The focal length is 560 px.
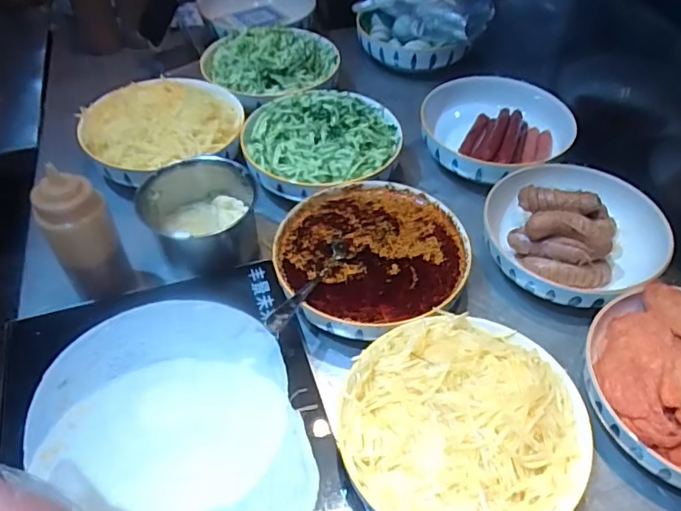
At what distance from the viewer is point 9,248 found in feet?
3.35

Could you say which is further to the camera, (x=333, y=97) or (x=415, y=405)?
(x=333, y=97)

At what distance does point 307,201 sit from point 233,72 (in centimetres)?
34.6

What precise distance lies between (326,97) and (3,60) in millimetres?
644

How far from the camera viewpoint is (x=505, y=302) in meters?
0.69

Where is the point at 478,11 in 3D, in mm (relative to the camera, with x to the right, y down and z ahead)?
(251, -442, 999)

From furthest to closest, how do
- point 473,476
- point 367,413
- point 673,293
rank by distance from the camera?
point 673,293 → point 367,413 → point 473,476

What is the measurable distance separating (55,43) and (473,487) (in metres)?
1.18

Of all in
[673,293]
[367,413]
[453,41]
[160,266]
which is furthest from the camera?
[453,41]

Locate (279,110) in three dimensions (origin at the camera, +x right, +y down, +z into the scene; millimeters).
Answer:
(-88, -213, 825)

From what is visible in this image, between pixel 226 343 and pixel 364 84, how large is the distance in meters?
0.61

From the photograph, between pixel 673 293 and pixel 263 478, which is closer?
pixel 263 478

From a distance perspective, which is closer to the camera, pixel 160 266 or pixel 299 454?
pixel 299 454

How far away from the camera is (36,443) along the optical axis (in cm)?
53.7

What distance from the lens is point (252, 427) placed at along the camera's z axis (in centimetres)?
55.1

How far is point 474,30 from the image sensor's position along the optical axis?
1007 millimetres

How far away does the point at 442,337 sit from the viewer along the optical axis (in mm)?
561

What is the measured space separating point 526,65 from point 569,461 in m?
0.82

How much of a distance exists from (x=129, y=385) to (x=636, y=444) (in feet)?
1.63

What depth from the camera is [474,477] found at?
1.544 ft

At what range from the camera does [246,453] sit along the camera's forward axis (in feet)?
1.76

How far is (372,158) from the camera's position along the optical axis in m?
0.76

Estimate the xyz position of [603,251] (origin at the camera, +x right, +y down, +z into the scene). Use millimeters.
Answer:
(318, -5, 657)
